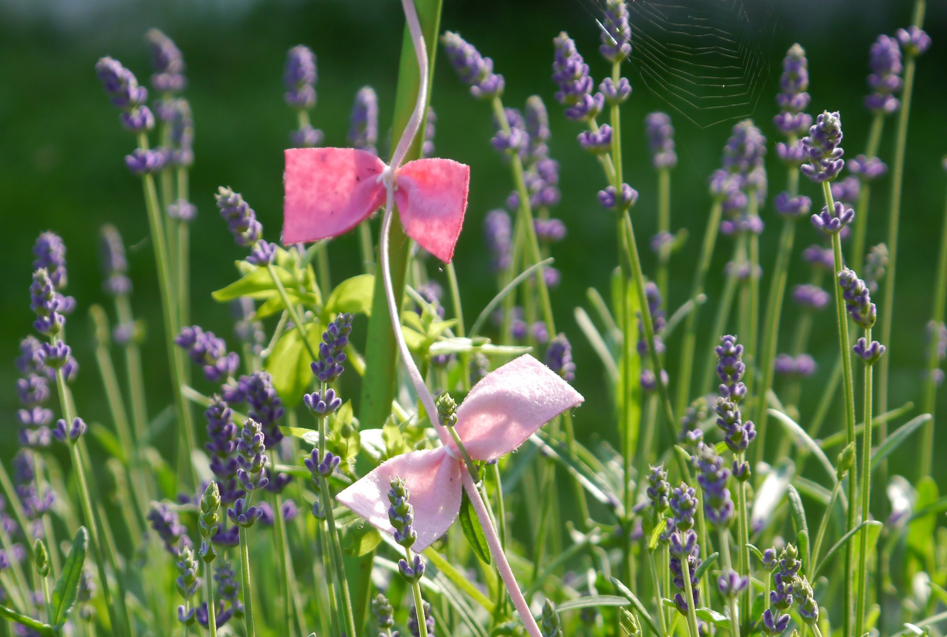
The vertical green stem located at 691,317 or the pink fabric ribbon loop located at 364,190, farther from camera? vertical green stem
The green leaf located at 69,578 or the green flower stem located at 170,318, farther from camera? green flower stem
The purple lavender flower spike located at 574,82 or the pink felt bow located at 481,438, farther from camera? purple lavender flower spike
